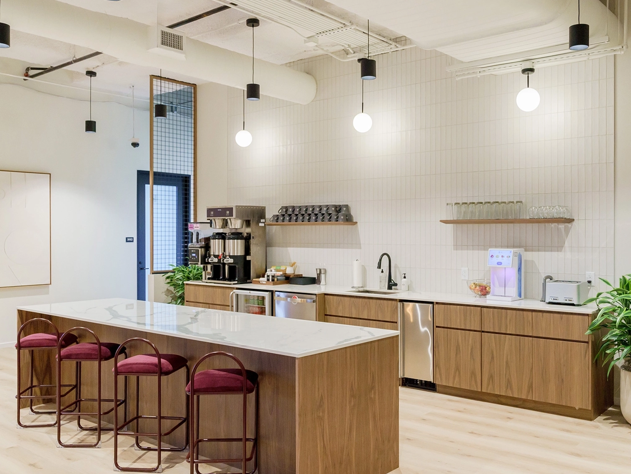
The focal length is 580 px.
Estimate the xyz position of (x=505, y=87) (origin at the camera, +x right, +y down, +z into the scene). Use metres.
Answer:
(1.78, -1.40, 5.35)

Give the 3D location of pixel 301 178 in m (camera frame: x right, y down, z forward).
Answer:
(-0.17, -0.71, 7.12)

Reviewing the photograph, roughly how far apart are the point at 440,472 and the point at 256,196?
191 inches

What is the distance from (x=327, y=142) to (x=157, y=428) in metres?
3.86

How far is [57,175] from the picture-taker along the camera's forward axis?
827 cm

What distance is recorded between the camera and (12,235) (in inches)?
306

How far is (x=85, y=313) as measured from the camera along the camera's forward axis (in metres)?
4.48

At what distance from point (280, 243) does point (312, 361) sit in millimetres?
4453

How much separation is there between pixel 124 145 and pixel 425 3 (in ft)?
21.1

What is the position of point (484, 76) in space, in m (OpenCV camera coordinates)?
(1.63, -1.54, 5.49)

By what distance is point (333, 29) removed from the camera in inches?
216

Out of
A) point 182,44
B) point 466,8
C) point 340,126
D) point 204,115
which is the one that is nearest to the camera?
point 466,8

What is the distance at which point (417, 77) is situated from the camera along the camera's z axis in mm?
6003

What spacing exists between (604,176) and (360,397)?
9.91ft

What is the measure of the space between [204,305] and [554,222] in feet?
13.9

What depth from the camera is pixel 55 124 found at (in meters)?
8.26

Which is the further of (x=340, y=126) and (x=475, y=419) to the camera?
(x=340, y=126)

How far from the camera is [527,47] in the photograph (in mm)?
4513

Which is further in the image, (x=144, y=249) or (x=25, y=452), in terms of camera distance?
(x=144, y=249)

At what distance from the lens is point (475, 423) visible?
14.5 ft

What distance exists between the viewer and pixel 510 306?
184 inches

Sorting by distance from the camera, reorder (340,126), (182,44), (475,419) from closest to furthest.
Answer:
1. (475,419)
2. (182,44)
3. (340,126)

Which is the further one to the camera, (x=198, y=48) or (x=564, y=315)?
(x=198, y=48)
